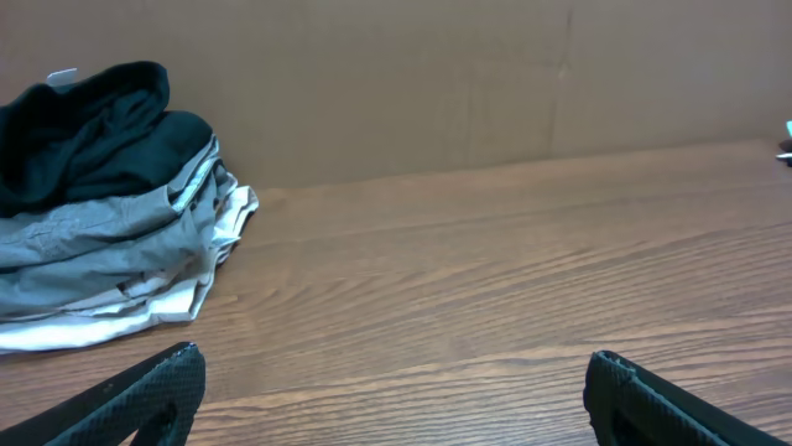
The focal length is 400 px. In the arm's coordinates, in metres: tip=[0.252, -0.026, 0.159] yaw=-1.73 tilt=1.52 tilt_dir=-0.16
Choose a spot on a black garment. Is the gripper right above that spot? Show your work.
Black garment: pixel (94, 143)
Where the gripper would land: below the image
Gap right in the image ≈ -0.294 m
Gap up in the image ≈ 0.304 m
Image right, in the arm's axes = (cos(yaw), sin(yaw)) = (cos(-1.73), sin(-1.73)) = (-0.159, -0.987)
Image up, in the arm's axes = (-sin(yaw), cos(yaw)) = (0.987, -0.159)
Move = gap right × image right + gap up × image up = -0.294 × (-0.159, -0.987) + 0.304 × (0.987, -0.159) = (0.347, 0.242) m
Goal = tip + move = (0.252, -0.026) + (0.347, 0.242) = (0.599, 0.216) m
Distance to move = √(0.347² + 0.242²) = 0.423 m
Lined up (within 0.02 m)? 0.423 ≥ 0.02, so no
